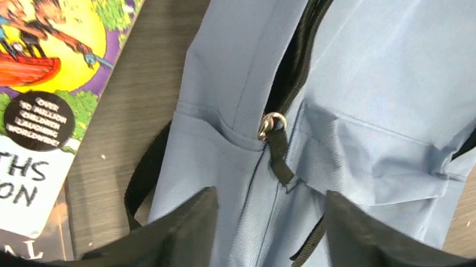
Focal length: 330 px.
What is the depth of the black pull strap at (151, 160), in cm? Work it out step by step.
True size ≈ 8.1 cm
Endpoints: (128, 221), (164, 127)
Apparent size = √((164 - 128)² + (221 - 127)²) = 101 px
Depth = focal length × true size / apparent size = 330 × 8.1 / 101 = 26.5 cm
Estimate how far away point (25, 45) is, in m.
0.161
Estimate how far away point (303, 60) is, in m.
0.147
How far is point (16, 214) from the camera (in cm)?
17.1
